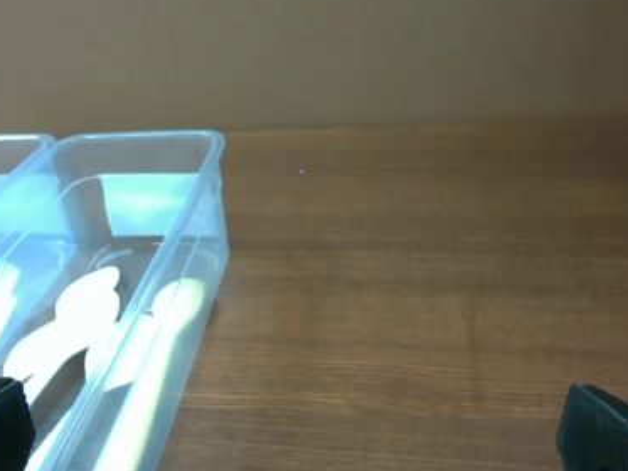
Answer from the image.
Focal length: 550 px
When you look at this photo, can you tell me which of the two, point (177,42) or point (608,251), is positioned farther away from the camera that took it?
Point (177,42)
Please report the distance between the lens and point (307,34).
560mm
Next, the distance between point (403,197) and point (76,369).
294mm
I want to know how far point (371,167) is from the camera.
533mm
